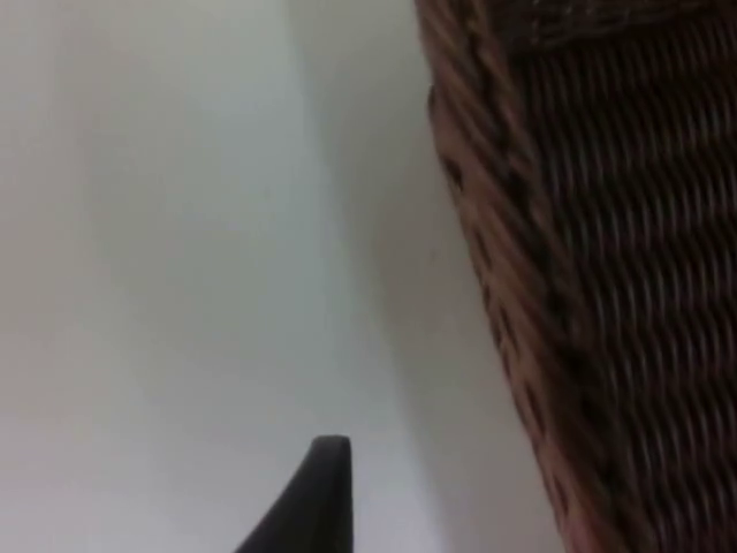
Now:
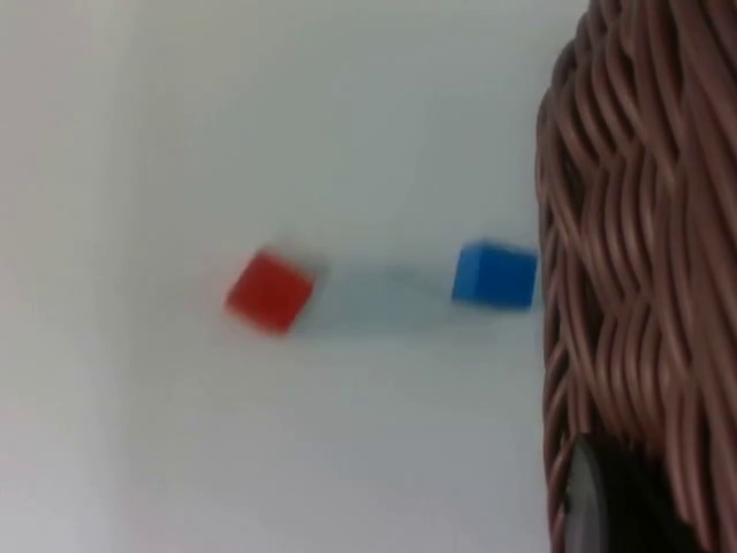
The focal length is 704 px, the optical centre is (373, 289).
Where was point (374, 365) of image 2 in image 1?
out of view
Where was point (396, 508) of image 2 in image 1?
out of view
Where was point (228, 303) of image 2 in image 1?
out of view
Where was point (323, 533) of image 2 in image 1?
out of view
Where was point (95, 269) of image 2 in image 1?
out of view
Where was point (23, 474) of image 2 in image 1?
out of view
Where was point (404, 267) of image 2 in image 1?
out of view
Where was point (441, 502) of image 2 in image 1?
out of view
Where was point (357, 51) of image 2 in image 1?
out of view
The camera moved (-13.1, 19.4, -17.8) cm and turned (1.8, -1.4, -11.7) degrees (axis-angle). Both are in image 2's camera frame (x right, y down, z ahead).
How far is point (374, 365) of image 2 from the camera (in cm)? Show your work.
Match in image 1: out of view, so can't triangulate
Depth ≈ 33.3 cm
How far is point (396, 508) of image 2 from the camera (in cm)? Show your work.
Match in image 1: out of view, so can't triangulate
Depth ≈ 32.7 cm
